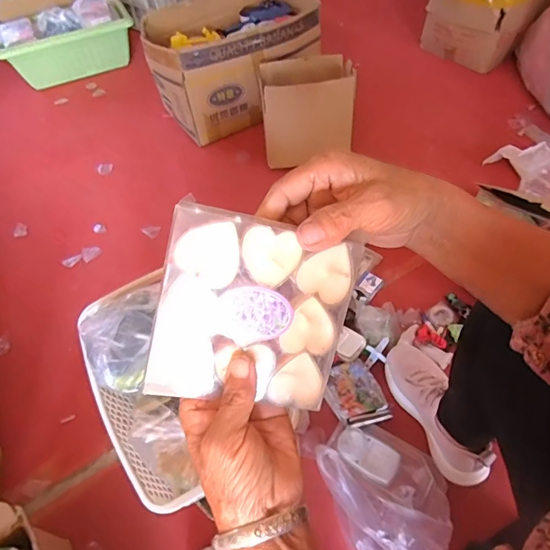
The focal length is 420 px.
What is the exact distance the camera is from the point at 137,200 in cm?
116.9

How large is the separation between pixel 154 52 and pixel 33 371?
0.845 metres

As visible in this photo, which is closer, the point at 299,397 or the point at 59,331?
the point at 299,397

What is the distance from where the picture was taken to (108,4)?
1.467 meters

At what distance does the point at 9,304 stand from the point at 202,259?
0.953 metres

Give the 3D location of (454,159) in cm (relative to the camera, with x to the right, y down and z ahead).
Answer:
(52.5, -33.8, 123.0)

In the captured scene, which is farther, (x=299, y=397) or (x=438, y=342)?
(x=438, y=342)

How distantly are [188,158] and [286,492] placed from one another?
3.620 feet

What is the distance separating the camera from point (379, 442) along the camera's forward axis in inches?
28.46

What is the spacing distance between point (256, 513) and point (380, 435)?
54.4 cm

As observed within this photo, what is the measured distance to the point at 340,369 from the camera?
806 mm

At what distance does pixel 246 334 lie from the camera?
0.263 metres

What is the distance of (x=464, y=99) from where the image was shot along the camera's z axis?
1.317m

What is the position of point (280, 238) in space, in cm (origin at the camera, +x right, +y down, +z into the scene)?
(0.3, -2.2, 25.4)

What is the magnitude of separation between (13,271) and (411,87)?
49.85 inches

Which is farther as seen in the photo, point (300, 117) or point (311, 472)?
point (300, 117)

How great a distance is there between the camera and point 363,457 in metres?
0.715

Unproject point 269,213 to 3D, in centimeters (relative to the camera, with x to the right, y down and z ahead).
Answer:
(-0.3, -3.9, 26.7)

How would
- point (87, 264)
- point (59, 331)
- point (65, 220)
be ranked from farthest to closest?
point (65, 220)
point (87, 264)
point (59, 331)

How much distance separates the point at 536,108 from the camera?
127.7 cm

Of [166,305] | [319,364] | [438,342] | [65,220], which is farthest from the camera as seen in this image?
[65,220]

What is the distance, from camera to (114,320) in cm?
50.1

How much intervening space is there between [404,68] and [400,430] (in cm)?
117.5
